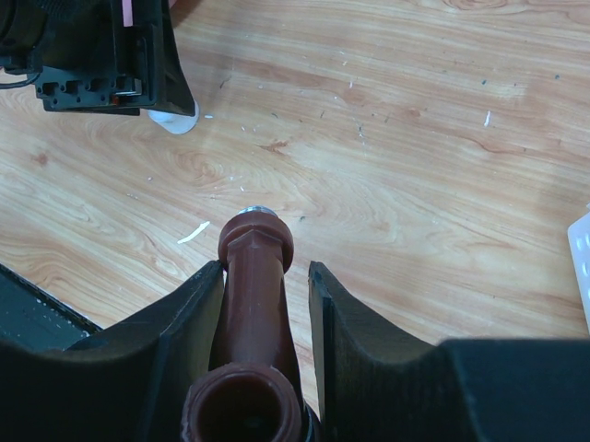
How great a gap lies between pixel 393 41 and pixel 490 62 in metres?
0.075

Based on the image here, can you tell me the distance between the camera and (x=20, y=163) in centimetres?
41.4

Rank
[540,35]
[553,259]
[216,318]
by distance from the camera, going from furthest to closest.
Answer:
[540,35] → [553,259] → [216,318]

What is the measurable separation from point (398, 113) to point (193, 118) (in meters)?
0.177

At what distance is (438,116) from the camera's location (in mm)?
295

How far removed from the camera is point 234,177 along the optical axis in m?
0.335

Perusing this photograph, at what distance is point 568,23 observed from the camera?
0.282 meters

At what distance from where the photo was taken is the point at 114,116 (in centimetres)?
38.7

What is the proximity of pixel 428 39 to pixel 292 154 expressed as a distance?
0.452 feet

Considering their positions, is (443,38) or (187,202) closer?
(443,38)

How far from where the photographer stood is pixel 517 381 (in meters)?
0.032

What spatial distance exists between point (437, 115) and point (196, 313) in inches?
10.04

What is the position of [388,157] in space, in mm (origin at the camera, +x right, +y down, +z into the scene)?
(70, -48, 300)

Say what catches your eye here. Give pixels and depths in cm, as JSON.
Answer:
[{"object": "reddish-brown tap", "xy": [257, 286], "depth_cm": 11.5}]

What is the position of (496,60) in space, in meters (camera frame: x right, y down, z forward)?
(0.147, -0.117, 0.291)

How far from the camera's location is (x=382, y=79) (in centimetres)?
31.4

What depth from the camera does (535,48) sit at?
0.285 meters

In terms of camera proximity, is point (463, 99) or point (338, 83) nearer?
point (463, 99)
